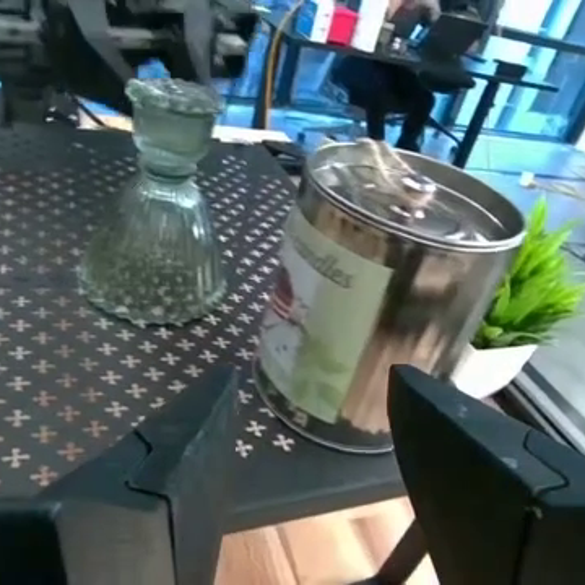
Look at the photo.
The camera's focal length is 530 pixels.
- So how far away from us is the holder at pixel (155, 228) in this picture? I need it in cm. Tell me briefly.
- From the lens, the holder is about 22.0 centimetres away.
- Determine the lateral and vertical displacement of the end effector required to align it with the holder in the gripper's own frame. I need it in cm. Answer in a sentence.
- To center the holder on the tool axis, the gripper moves 5.9 centimetres left and 0.3 centimetres up.
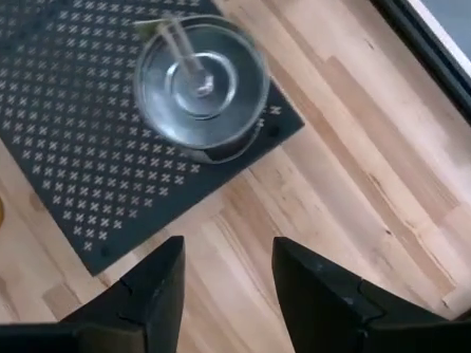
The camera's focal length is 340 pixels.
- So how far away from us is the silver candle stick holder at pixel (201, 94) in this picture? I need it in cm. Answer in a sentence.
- From the lens, the silver candle stick holder at pixel (201, 94) is about 19.4 centimetres away.
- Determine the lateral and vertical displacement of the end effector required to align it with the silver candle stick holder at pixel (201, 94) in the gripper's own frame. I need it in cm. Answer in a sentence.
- To center the silver candle stick holder at pixel (201, 94) on the tool axis, the gripper moves 1.1 centimetres left and 3.8 centimetres up.
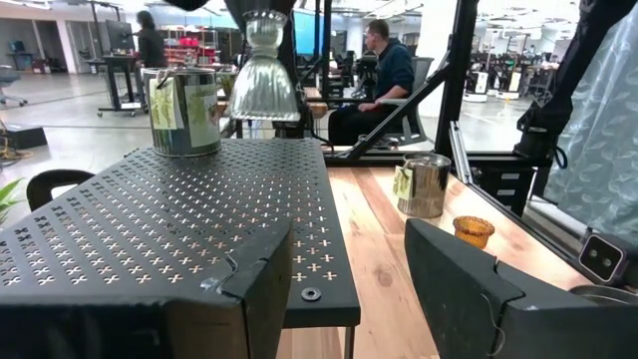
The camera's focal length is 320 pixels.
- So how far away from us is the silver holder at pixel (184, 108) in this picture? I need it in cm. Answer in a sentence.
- From the lens, the silver holder is about 34.8 centimetres away.
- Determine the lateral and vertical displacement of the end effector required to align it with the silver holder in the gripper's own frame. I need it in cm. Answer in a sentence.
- To center the silver holder on the tool axis, the gripper moves 15.9 centimetres left and 1.2 centimetres up.
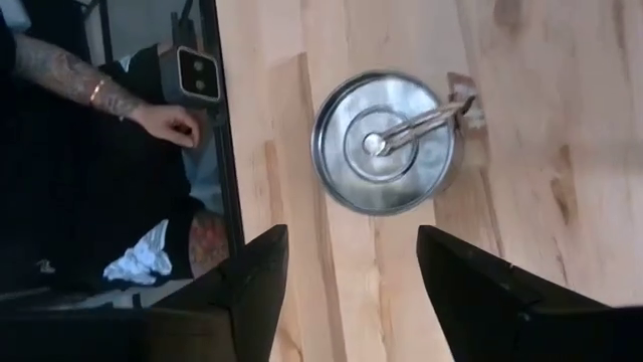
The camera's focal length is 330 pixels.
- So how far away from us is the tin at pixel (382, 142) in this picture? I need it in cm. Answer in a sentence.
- From the lens, the tin at pixel (382, 142) is about 16.6 centimetres away.
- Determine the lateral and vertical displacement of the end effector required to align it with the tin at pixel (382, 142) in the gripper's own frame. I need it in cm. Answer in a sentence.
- To center the tin at pixel (382, 142) on the tool axis, the gripper moves 1.7 centimetres right and 1.6 centimetres up.
